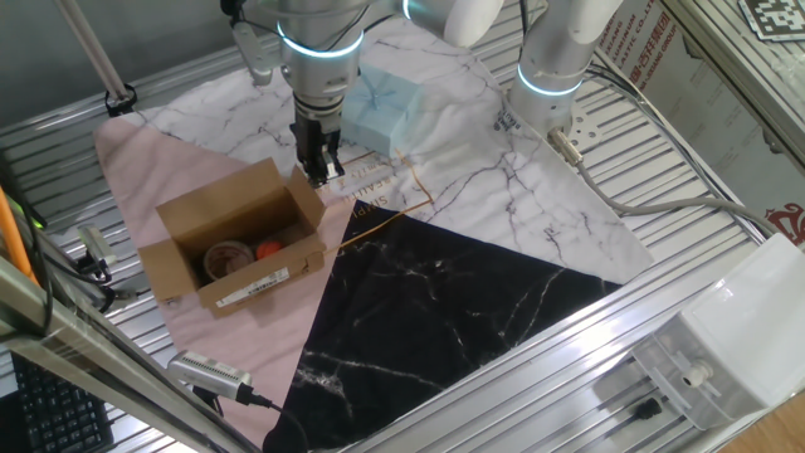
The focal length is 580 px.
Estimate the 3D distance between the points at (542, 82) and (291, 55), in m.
0.548
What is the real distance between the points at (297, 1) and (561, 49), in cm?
54.0
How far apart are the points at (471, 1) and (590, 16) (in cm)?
37.1
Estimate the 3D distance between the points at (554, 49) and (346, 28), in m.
0.483
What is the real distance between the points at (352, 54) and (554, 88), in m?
0.510
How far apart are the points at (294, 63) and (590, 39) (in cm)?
54.2
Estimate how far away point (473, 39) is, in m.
0.671
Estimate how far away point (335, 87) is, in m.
0.717
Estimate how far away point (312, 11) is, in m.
0.615
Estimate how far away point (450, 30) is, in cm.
65.0
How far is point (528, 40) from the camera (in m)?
1.039
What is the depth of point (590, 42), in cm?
98.2
